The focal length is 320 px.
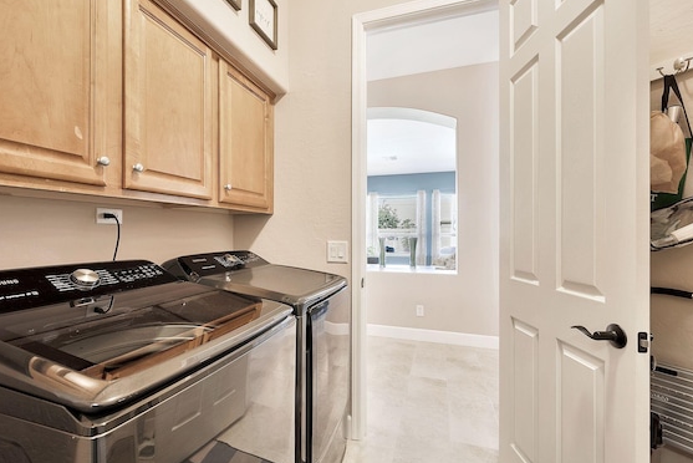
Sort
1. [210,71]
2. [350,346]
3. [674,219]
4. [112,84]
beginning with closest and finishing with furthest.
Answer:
[112,84]
[674,219]
[210,71]
[350,346]

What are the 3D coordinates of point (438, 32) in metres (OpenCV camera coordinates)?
(0.72, -1.58, 2.58)

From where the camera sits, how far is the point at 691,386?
3.58 feet

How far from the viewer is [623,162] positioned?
920mm

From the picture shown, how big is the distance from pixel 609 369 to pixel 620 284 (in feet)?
0.84

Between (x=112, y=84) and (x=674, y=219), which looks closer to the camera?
(x=112, y=84)

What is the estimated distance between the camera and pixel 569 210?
1116 millimetres

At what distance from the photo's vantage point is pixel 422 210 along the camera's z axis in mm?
6567

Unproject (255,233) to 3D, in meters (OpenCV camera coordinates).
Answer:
(-0.58, 0.01, 1.98)

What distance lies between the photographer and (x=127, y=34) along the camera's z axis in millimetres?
980

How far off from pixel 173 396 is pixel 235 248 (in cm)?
153

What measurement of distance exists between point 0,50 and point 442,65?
3.16m

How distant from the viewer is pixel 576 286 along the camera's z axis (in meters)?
1.10

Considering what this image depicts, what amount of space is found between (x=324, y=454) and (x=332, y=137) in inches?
61.4

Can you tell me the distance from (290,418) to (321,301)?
1.36 feet

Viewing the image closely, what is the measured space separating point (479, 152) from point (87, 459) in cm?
337

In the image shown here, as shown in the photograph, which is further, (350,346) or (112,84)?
(350,346)

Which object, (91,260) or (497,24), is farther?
(497,24)

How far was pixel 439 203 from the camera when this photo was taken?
21.2 ft

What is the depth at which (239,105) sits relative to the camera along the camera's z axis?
158 cm

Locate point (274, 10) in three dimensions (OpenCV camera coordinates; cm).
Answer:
(-41, -124, 178)

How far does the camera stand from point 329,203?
1848 millimetres

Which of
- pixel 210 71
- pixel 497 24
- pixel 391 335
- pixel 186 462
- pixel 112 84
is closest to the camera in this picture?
pixel 186 462
